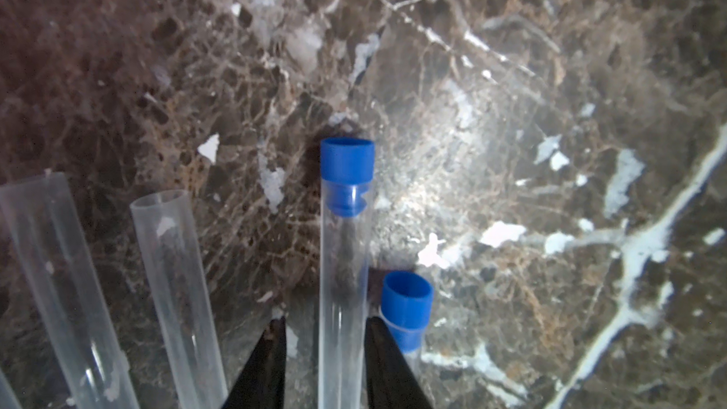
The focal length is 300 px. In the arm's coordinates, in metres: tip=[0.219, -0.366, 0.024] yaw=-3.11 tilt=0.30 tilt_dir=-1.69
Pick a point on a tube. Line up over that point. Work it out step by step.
Tube: at (37, 206)
Where the gripper would land: (321, 315)
Offset right in the image ≈ -0.090 m
Offset up in the image ≈ 0.038 m
Image right, in the arm's axes = (cos(yaw), sin(yaw)) = (cos(-3.11), sin(-3.11)) = (-1.000, -0.032)
Image up, in the arm's axes = (-sin(yaw), cos(yaw)) = (0.032, -1.000)
Move = offset right · image right + offset up · image up = -0.090 · (-1.000, -0.032) + 0.038 · (0.032, -1.000) = (0.091, -0.035) m
Target = tip + move = (0.219, -0.366) + (0.091, -0.035) = (0.310, -0.401) m
Length of the move = √(0.091² + (-0.035)²) = 0.097 m
Lined up to begin with (within 0.02 m)? 0.097 ≥ 0.02, so no
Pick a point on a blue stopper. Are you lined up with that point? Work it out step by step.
Blue stopper: at (406, 290)
Where the gripper would land: (321, 315)
Offset right in the image ≈ 0.025 m
Offset up in the image ≈ 0.014 m
Image right, in the arm's axes = (cos(yaw), sin(yaw)) = (cos(-3.11), sin(-3.11)) = (-1.000, -0.032)
Image up, in the arm's axes = (-sin(yaw), cos(yaw)) = (0.032, -1.000)
Move = offset right · image right + offset up · image up = 0.025 · (-1.000, -0.032) + 0.014 · (0.032, -1.000) = (-0.025, -0.015) m
Target = tip + move = (0.219, -0.366) + (-0.025, -0.015) = (0.194, -0.381) m
Length of the move = √((-0.025)² + (-0.015)²) = 0.029 m
Lined up (within 0.02 m)? 0.029 ≥ 0.02, so no
